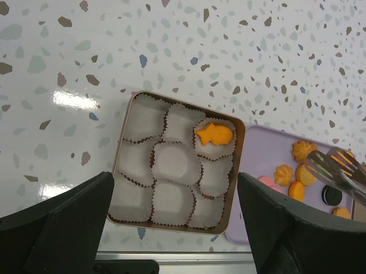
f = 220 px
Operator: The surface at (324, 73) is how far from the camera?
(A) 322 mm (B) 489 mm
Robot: B
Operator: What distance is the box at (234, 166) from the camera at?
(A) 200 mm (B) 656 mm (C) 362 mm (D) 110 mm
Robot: C
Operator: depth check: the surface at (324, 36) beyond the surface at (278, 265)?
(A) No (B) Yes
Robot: B
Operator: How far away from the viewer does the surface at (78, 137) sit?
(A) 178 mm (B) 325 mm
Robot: B
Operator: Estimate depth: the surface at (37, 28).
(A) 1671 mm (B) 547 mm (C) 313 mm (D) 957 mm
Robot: C
